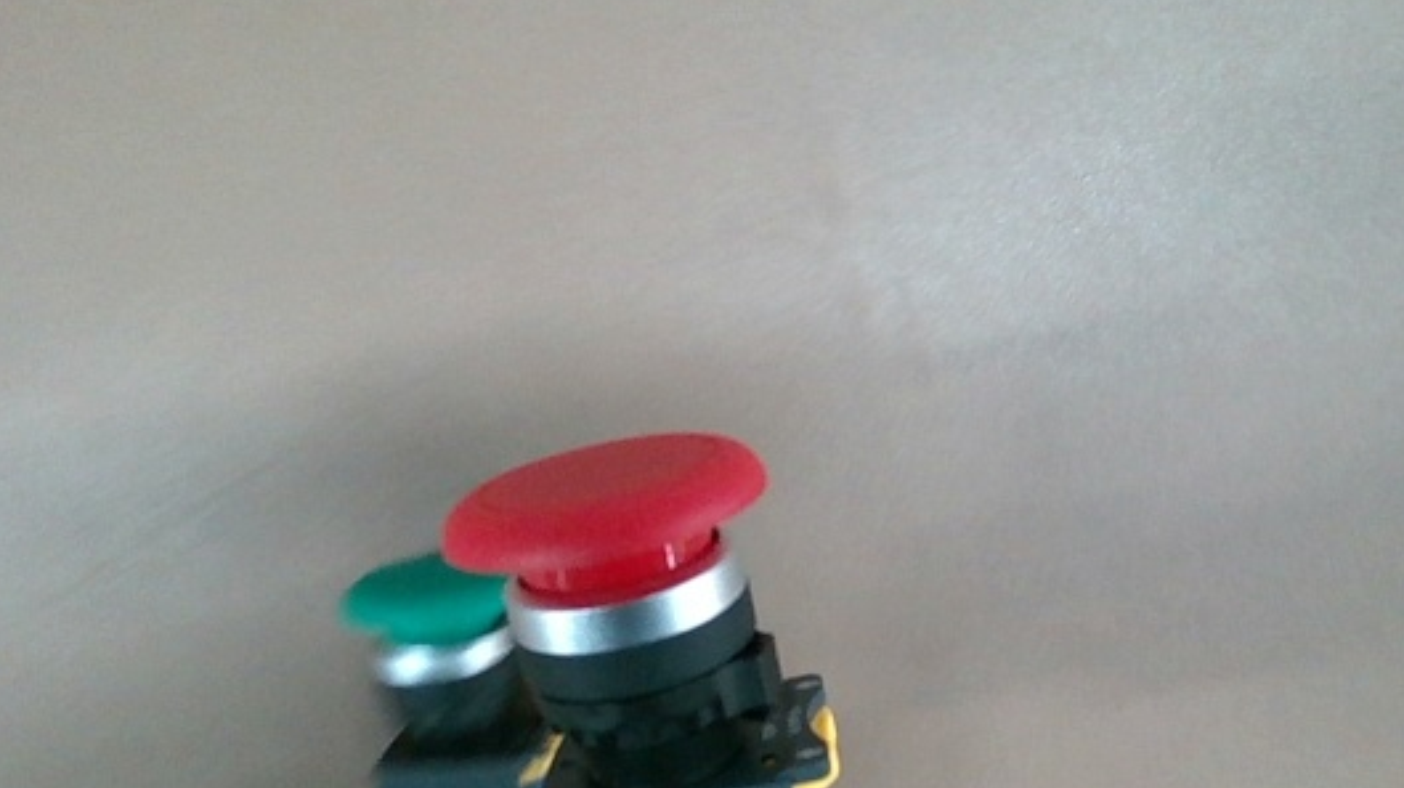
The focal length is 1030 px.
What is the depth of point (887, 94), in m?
0.217
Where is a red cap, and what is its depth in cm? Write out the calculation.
Position in the image: (611, 508)
Edge pixels: (456, 564), (764, 476)
Apparent size = sqrt((764 - 456)**2 + (564 - 476)**2) = 320 px
Actual size ~ 3.8 cm
Depth = focal length * actual size / apparent size = 1030 * 3.8 / 320 = 12.2 cm
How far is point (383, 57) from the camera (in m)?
0.213
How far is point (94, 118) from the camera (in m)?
0.213
